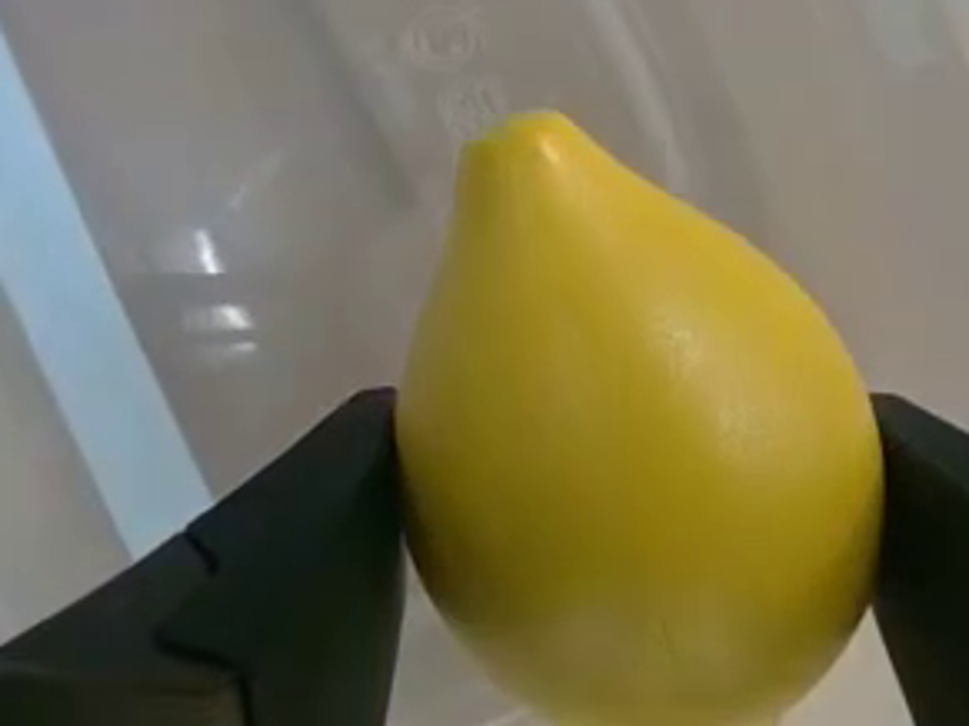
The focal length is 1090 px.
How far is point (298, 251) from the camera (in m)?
0.136
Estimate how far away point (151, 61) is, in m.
0.133
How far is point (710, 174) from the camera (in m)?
0.138
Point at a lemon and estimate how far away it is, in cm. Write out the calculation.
Location: (637, 427)
Opposite edges: (419, 324), (857, 621)
Apparent size = √((857 − 419)² + (621 − 324)²) = 529 px
True size ≈ 4.5 cm
Distance from the camera = focal length × true size / apparent size = 1090 × 4.5 / 529 = 9.3 cm
